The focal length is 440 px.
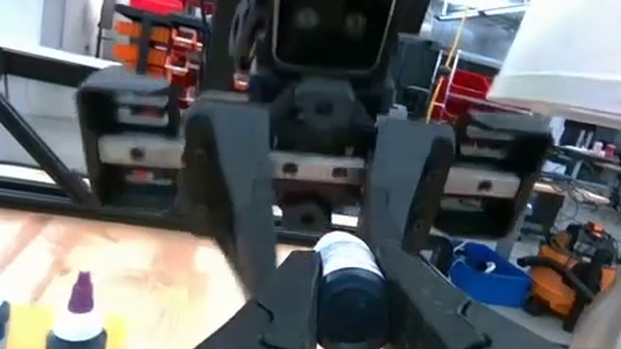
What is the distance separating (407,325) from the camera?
7.7cm

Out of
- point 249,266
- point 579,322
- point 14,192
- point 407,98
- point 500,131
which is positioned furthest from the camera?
point 407,98

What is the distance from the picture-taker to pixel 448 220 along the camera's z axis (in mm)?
198

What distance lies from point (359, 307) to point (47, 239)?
55.4cm

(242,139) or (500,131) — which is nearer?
(242,139)

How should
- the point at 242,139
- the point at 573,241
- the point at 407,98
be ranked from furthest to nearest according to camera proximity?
1. the point at 407,98
2. the point at 573,241
3. the point at 242,139

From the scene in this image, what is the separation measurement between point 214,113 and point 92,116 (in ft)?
0.18

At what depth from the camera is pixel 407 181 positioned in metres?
0.15

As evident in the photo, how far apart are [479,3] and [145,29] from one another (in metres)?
3.75

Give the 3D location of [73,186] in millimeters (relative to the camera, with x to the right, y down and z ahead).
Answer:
(-332, 16, 605)

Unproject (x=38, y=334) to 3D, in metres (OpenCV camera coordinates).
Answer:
(-0.193, 0.114, 0.303)

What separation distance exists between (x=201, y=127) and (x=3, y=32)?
15.702 feet

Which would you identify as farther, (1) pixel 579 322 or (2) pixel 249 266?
(1) pixel 579 322

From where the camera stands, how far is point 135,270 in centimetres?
50.5

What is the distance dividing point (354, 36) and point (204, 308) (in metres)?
0.37

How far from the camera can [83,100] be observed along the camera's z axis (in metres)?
0.17

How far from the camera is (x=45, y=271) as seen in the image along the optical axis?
45.8cm

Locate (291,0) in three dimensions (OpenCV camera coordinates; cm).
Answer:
(-0.7, -6.5, 16.6)

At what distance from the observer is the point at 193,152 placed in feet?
0.52

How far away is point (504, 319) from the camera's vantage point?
2.65 inches

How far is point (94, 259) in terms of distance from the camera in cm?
50.7

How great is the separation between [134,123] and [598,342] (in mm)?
312

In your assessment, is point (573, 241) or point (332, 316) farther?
point (573, 241)
